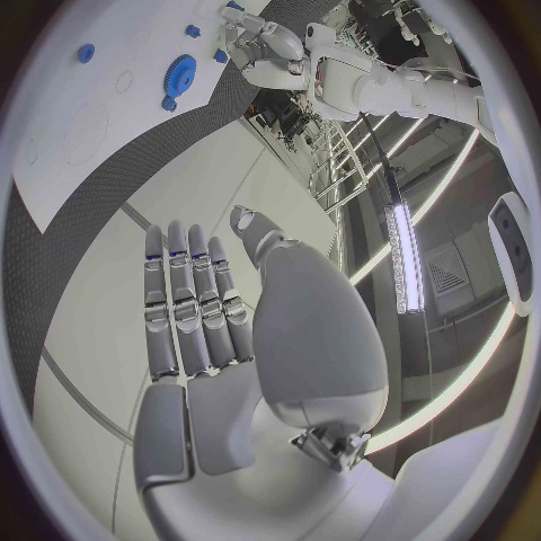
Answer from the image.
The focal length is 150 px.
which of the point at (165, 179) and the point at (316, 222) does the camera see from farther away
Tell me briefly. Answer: Farther: the point at (316, 222)
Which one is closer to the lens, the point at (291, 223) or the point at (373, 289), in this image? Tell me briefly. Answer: The closer one is the point at (291, 223).
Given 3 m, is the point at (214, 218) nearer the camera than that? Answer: Yep.
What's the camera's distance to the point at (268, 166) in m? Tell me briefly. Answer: About 1.31 m.
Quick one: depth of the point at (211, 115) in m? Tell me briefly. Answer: I'd say 0.37 m.
